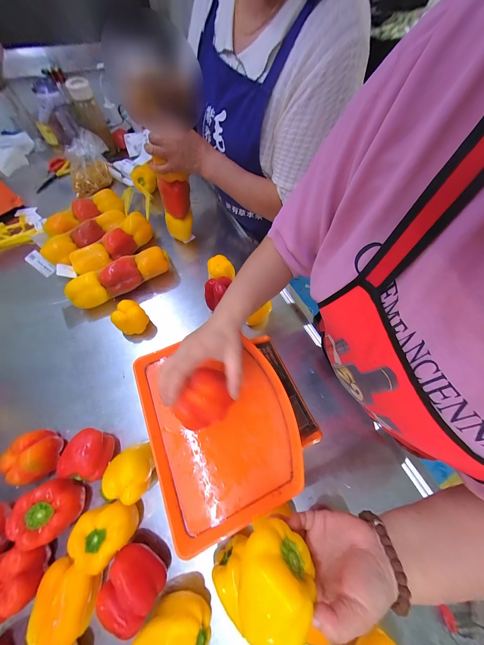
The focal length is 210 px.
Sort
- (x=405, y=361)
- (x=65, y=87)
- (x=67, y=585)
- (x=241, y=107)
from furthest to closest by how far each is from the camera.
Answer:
1. (x=65, y=87)
2. (x=241, y=107)
3. (x=67, y=585)
4. (x=405, y=361)

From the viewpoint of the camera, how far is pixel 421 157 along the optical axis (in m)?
0.166

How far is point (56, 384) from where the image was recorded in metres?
0.495

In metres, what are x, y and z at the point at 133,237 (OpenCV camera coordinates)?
(-0.330, -0.257, 0.647)

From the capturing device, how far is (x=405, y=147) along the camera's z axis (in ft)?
0.555

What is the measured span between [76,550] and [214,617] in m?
0.244

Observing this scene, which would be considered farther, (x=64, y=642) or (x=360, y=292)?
(x=64, y=642)

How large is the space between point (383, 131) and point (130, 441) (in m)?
0.590

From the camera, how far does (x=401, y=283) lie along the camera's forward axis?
8.03 inches

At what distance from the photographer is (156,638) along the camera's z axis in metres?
0.283

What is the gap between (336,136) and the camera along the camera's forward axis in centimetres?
21.4

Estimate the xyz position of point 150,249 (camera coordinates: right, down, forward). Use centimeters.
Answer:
(-24.9, -19.8, 57.8)

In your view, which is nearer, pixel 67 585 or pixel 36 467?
pixel 67 585

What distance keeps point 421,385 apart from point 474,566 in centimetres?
19.7

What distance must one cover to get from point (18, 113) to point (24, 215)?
62.4 centimetres

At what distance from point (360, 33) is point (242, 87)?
0.204m

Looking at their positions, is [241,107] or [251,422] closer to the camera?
[251,422]

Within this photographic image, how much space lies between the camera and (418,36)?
0.155 meters

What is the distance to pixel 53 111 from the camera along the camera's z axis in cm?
90.4

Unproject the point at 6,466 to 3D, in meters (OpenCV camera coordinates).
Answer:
(-0.412, 0.253, 0.373)

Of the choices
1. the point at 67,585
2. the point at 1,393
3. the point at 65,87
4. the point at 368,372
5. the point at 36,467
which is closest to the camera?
the point at 368,372

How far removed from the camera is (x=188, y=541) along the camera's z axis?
10.94 inches

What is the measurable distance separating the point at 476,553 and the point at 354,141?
430mm
